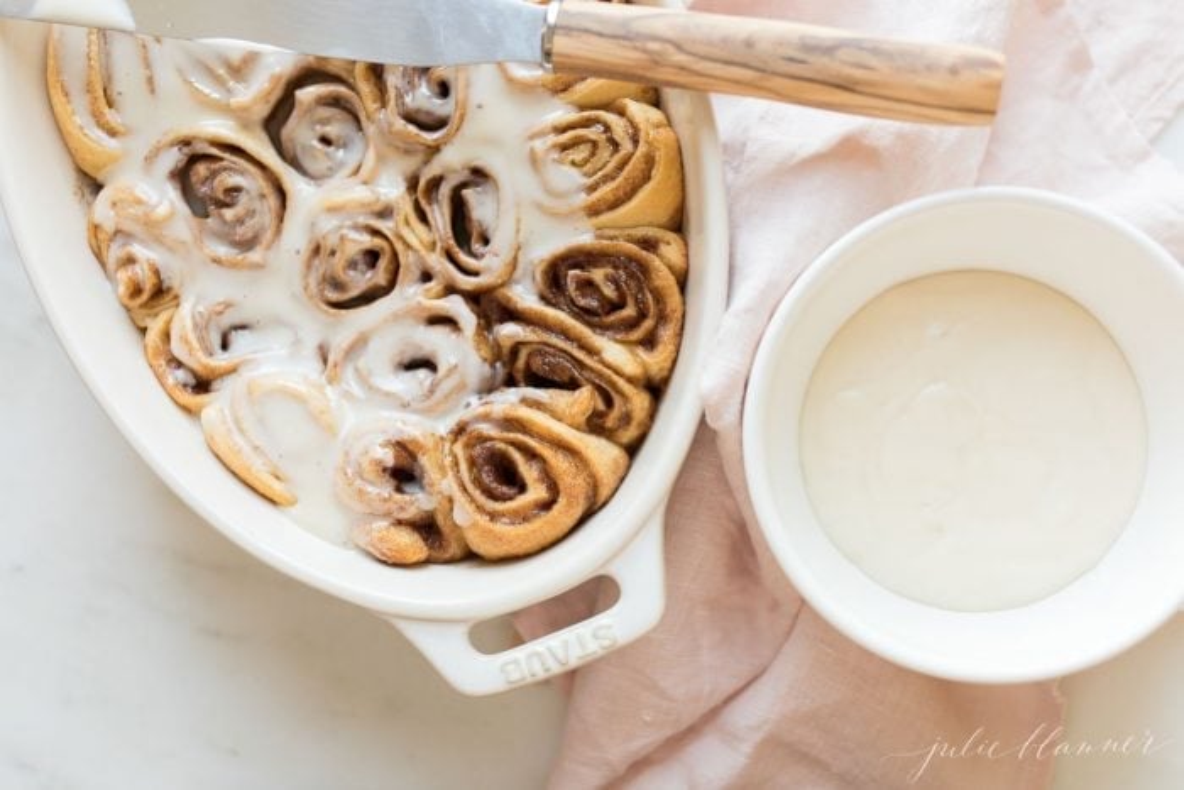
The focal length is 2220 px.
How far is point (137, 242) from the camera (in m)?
0.722
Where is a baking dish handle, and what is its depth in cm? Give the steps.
Position in the image: (562, 641)
Edge pixels: (440, 672), (663, 584)
Apparent span = √((663 − 440)² + (672 − 584)²) = 240 px
Physical span ≈ 7.4 cm
Depth = focal length × physical span ÷ apparent span = 2220 × 7.4 ÷ 240 = 68.5 cm
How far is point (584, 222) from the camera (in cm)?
71.3
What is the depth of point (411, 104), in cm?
71.7
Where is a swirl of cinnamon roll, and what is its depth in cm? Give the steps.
Position in the image: (525, 477)
Edge pixels: (452, 484), (626, 467)
Apparent span = √((626 − 452)² + (484 − 467)²) = 175 px
Physical span ≈ 5.6 cm
Depth = focal length × physical span ÷ apparent span = 2220 × 5.6 ÷ 175 = 71.0 cm
